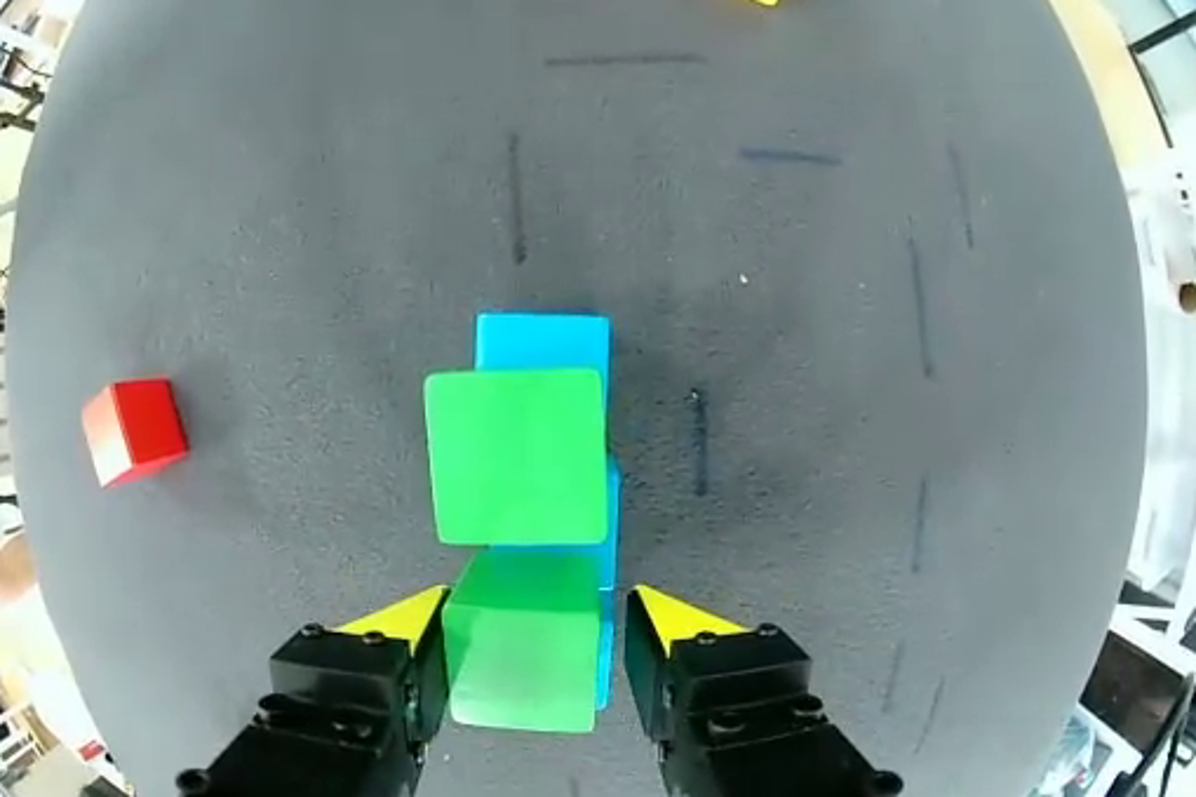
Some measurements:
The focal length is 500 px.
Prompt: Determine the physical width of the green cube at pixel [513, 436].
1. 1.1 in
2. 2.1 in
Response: 1.

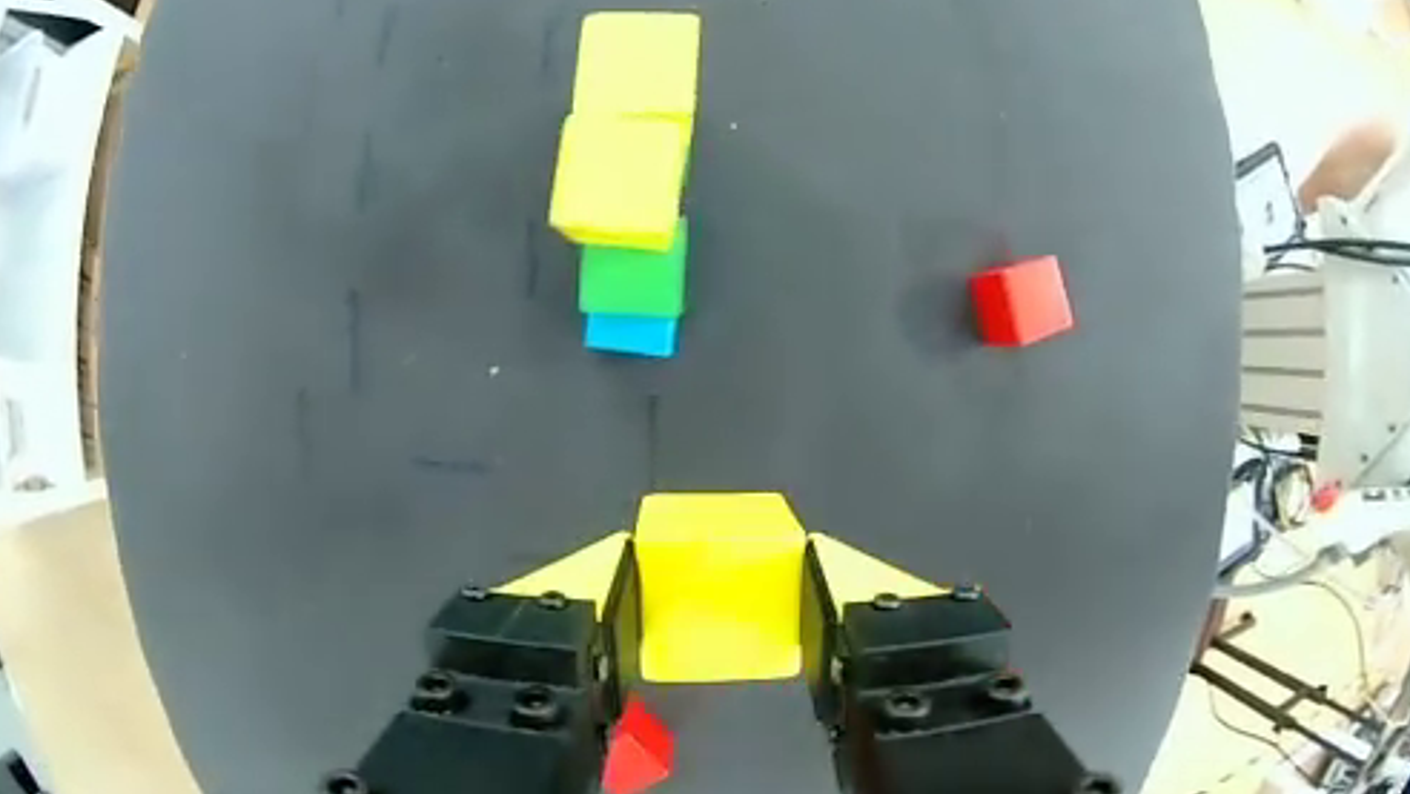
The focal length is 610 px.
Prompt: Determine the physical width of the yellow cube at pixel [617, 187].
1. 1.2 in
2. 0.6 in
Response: 1.

